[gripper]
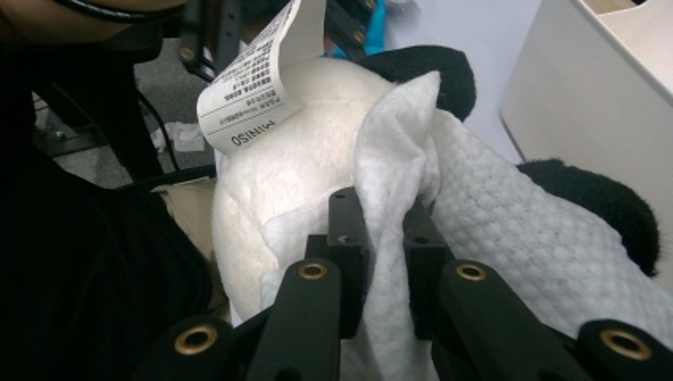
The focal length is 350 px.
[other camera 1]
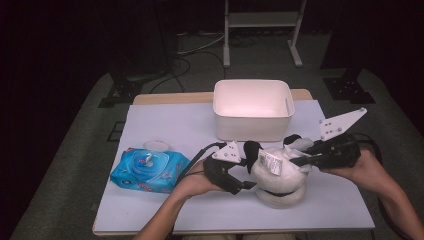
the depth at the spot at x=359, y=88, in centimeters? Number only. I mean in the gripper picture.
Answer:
15.5
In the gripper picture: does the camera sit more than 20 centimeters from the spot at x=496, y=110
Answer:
yes
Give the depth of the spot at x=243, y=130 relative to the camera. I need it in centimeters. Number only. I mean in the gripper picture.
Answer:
15.2
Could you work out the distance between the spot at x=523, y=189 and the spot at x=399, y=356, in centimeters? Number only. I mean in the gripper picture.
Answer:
5.9
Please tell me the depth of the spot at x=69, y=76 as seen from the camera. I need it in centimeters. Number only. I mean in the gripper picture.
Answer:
43.0
